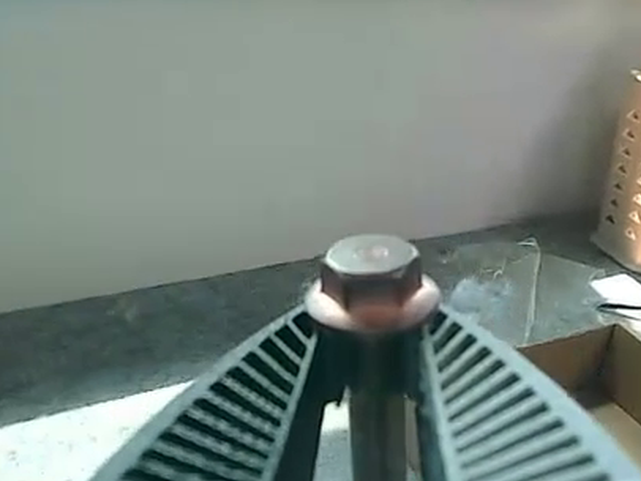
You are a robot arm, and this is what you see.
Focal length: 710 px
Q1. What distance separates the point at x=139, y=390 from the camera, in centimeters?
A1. Somewhere near 43.5 centimeters.

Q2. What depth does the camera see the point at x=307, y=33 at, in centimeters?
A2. Roughly 48.3 centimeters from the viewpoint.

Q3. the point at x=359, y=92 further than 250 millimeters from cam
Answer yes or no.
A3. yes

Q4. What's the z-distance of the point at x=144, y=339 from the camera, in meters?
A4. The depth is 0.477 meters.

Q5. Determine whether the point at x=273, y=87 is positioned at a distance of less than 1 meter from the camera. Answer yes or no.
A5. yes

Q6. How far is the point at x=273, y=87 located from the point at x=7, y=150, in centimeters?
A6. It's about 16.9 centimeters.

